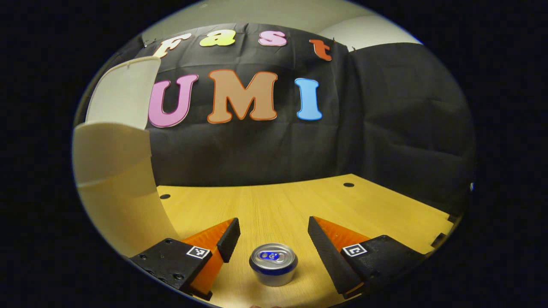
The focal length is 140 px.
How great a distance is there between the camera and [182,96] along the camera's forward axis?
18.54 inches

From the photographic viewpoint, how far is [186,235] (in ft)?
0.80

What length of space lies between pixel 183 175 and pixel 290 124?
61.2 centimetres

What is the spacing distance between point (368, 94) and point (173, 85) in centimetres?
107.3

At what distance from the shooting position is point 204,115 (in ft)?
1.74

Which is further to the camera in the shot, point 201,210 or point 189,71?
point 189,71

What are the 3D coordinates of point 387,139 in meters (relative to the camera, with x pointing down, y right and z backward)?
(-0.102, 0.650, -0.567)

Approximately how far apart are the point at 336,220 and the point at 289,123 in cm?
53.1

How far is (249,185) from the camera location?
0.68 metres

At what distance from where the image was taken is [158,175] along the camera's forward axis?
0.52 meters

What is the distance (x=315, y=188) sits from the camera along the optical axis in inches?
23.09

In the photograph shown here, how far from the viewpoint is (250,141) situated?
0.63 metres

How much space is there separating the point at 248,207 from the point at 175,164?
0.44 m

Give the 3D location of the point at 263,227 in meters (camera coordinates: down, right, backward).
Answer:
(0.228, -0.030, -0.325)

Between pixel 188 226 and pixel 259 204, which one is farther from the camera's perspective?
pixel 259 204

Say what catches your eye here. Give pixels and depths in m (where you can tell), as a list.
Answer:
- table [278, 205]: 0.448 m
- pop can [273, 264]
- garbage bin [118, 171]

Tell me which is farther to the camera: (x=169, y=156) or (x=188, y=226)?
(x=169, y=156)

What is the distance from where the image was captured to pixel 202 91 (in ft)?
1.64
